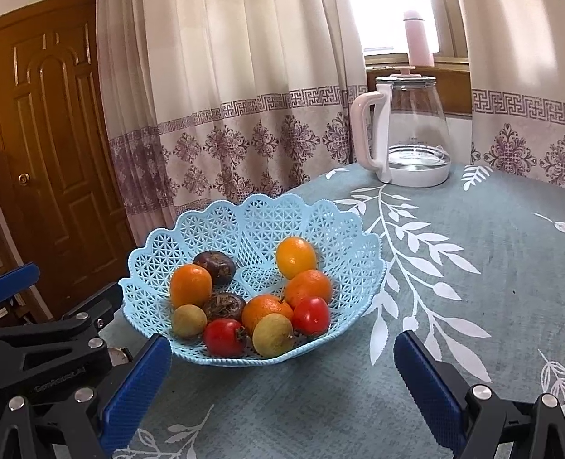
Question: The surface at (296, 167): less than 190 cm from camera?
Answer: Yes

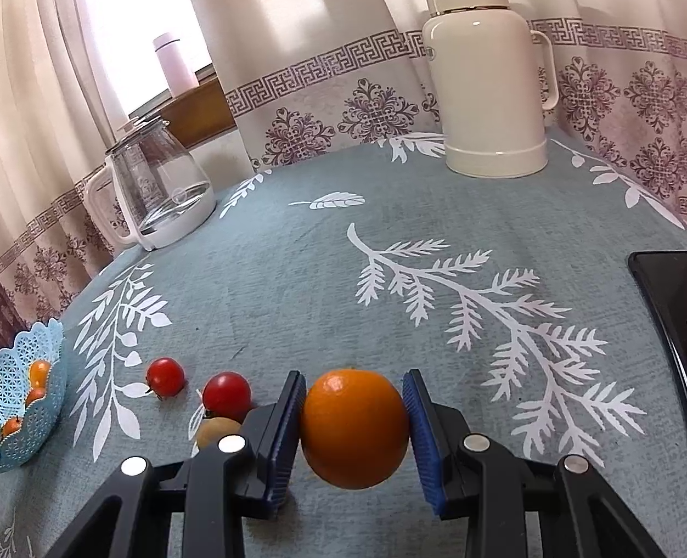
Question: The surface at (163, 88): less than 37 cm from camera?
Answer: No

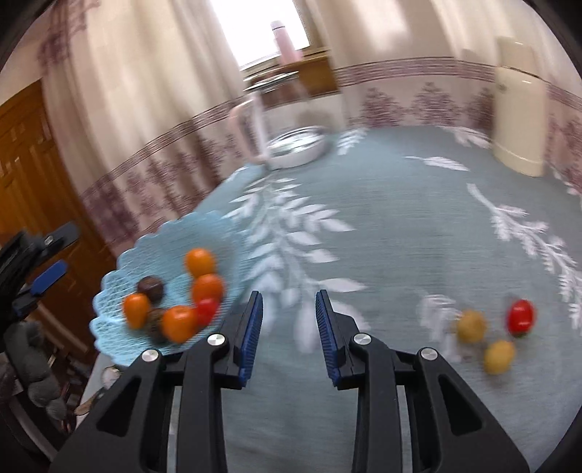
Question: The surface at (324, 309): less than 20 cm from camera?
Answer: Yes

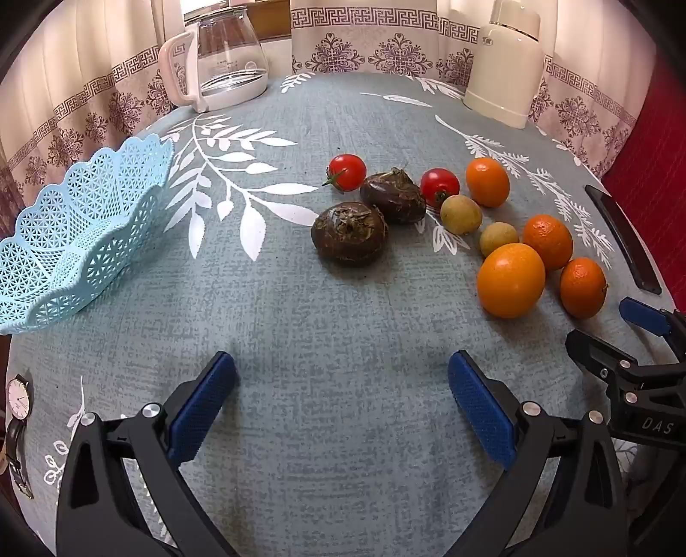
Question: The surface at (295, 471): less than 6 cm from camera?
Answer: No

